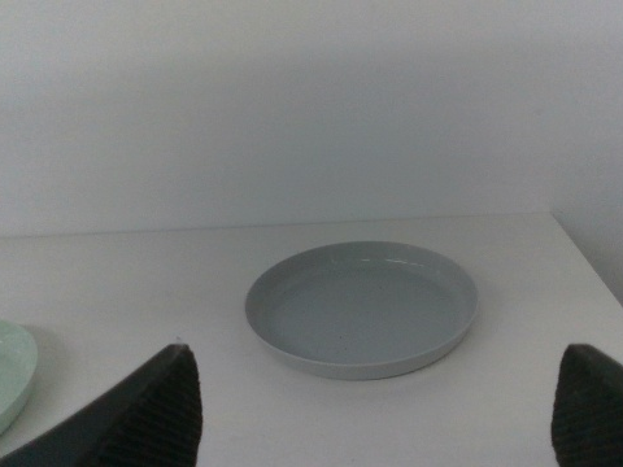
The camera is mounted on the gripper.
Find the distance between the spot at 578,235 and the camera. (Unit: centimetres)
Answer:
65.1 centimetres, roughly.
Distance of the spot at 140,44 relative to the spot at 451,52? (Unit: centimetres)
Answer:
About 30.4 centimetres, straight-line.
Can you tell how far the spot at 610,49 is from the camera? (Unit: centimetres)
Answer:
55.8 centimetres from the camera.
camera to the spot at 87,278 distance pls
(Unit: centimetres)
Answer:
It's about 58.1 centimetres away.
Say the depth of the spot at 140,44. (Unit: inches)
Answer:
Roughly 23.2 inches from the viewpoint.
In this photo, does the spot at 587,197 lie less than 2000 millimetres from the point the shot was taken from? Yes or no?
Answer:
Yes
